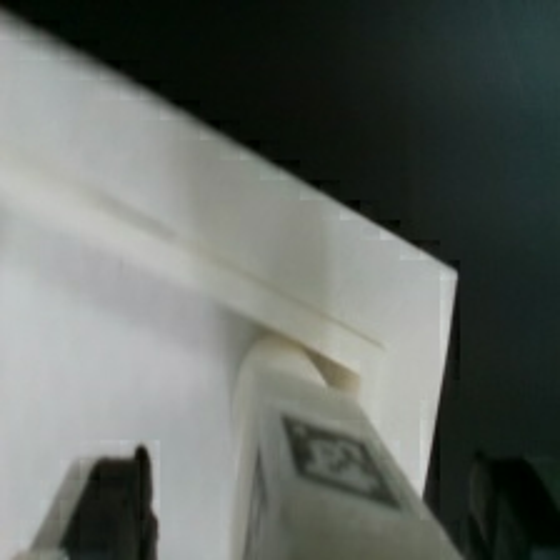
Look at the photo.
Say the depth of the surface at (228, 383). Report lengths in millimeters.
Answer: 145 millimeters.
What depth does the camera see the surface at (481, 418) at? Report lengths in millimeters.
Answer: 163 millimeters.
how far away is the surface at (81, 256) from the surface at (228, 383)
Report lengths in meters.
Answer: 0.056 meters.
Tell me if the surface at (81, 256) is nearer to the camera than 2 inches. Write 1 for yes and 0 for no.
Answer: 0
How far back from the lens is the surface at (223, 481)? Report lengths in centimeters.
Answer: 14.6 centimeters.
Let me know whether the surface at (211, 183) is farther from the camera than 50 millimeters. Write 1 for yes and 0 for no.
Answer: 1
